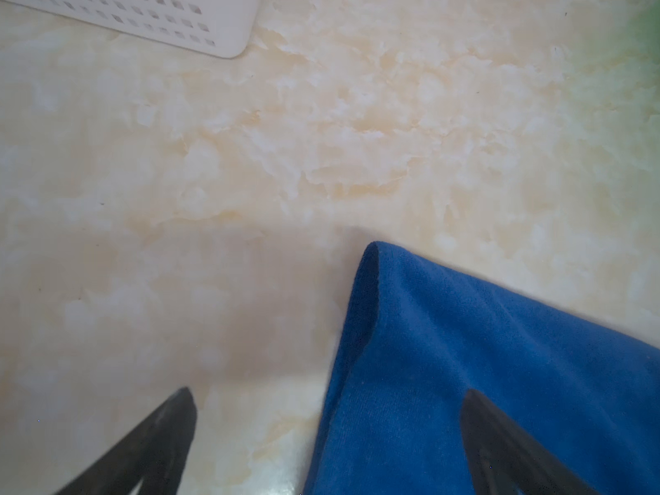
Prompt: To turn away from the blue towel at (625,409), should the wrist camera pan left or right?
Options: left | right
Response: left

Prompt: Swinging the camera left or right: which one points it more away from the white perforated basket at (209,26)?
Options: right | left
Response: right

